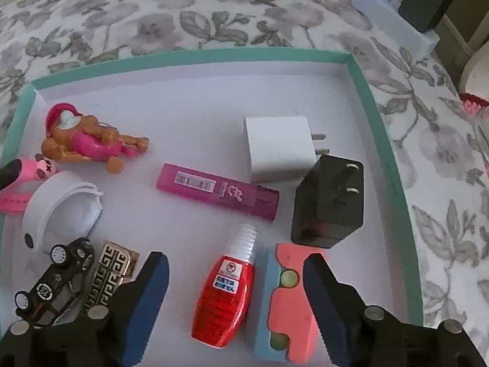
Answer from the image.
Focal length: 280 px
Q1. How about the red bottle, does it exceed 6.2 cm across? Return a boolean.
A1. False

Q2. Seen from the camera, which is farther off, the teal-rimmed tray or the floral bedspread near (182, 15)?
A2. floral bedspread

